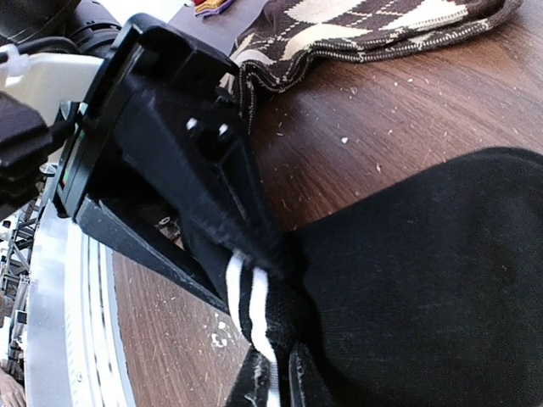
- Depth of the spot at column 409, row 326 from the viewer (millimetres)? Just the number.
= 75
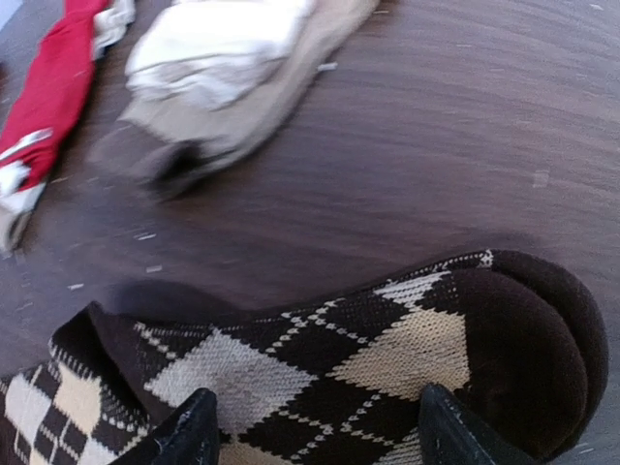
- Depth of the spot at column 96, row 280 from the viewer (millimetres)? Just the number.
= 126
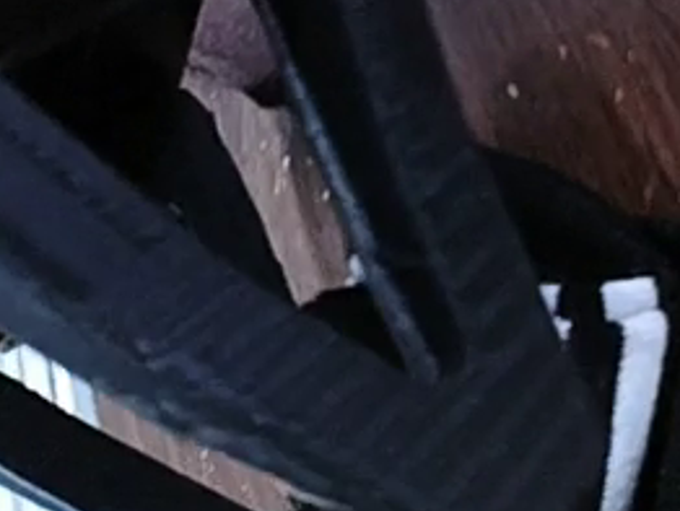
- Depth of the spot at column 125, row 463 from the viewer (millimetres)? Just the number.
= 99
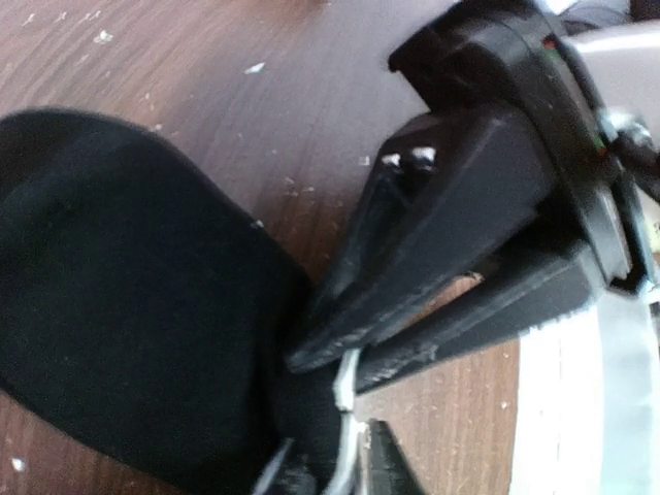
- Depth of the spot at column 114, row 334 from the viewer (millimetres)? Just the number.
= 72
